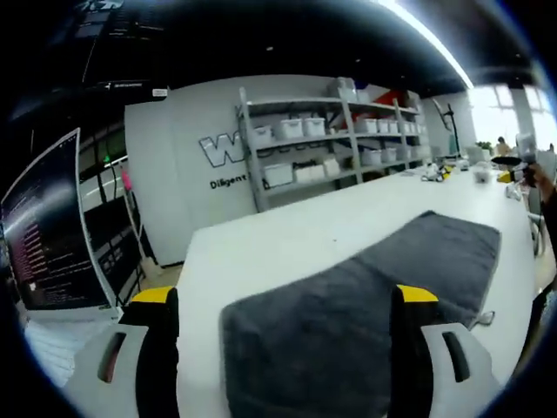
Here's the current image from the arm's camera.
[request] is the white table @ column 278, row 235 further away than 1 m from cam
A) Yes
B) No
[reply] B
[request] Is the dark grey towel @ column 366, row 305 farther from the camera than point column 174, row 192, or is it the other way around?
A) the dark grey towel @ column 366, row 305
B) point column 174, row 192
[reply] B
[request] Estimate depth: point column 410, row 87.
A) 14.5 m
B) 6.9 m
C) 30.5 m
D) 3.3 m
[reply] D
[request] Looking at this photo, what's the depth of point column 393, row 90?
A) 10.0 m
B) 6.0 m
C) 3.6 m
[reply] C
